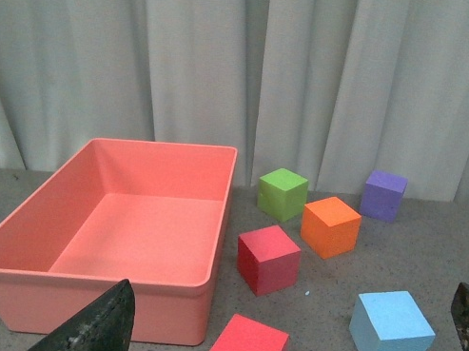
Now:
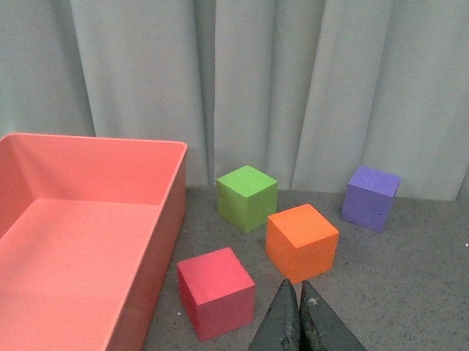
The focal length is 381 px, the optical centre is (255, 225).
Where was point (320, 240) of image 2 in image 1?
[347, 221]
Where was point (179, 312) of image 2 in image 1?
[236, 276]
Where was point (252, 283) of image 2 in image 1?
[299, 249]
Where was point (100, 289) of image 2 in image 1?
[172, 259]
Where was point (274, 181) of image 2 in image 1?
[305, 180]
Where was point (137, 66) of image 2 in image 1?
[196, 86]
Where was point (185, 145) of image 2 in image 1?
[235, 149]
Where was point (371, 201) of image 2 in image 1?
[384, 196]
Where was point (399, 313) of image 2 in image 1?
[409, 280]
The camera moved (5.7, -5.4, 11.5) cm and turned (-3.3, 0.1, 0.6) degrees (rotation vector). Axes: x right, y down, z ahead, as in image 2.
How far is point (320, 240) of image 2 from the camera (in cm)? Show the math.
In image 1: (347, 221)
Lens distortion: small
Corrected for the turn = (347, 221) rotated by (3.3, -0.1, -0.6) degrees = (346, 198)
Parallax in y = 198 - 240 = -42 px
Pixels from centre = 198 - 225 = -27 px
Depth = (focal length · move down - pixels from centre · move ahead) / parallax = (381 · (-5.4) - (-27) · 11.5) / (-42) = (-2057.4 - (-310.5)) / (-42) = -1746.9 / (-42) = 41.6 cm
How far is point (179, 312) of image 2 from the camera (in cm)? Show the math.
In image 1: (236, 276)
Lens distortion: small
Corrected for the turn = (236, 276) rotated by (3.3, -0.1, -0.6) degrees = (236, 254)
Parallax in y = 254 - 312 = -58 px
Pixels from centre = 254 - 225 = 29 px
Depth = (focal length · move down - pixels from centre · move ahead) / parallax = (381 · (-5.4) - 29 · 11.5) / (-58) = (-2057.4 - 333.5) / (-58) = -2390.9 / (-58) = 41.2 cm
